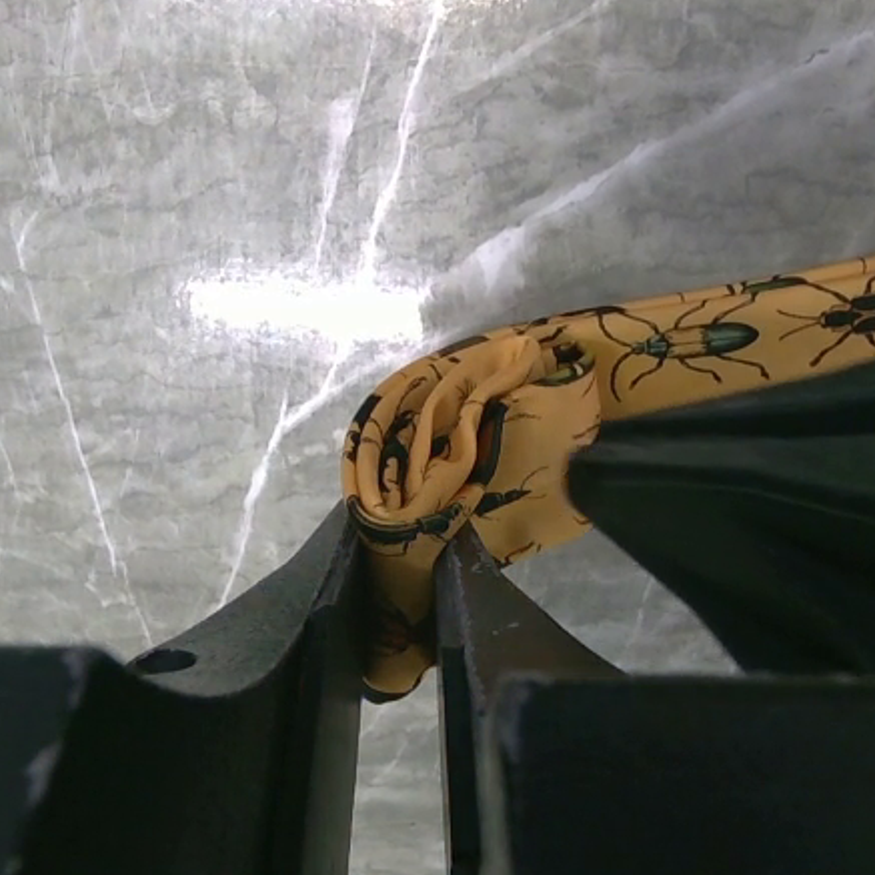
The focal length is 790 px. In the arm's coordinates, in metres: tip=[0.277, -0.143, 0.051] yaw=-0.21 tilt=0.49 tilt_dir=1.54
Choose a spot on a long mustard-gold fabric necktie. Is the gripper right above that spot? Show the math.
Long mustard-gold fabric necktie: at (469, 435)
Where the gripper would land: (406, 518)
Gap right in the picture ≈ 0.011 m
Gap up in the picture ≈ 0.019 m
Picture right, in the arm's axes = (cos(yaw), sin(yaw)) = (cos(-0.21), sin(-0.21)) = (0.978, -0.208)
Picture up, in the arm's axes = (-sin(yaw), cos(yaw)) = (0.208, 0.978)
Move = gap right · picture right + gap up · picture up = 0.011 · (0.978, -0.208) + 0.019 · (0.208, 0.978) = (0.015, 0.016) m
Target = tip + move = (0.277, -0.143) + (0.015, 0.016) = (0.292, -0.127) m
Distance to move = √(0.015² + 0.016²) = 0.022 m
Lined up (within 0.02 m)? 0.022 ≥ 0.02, so no
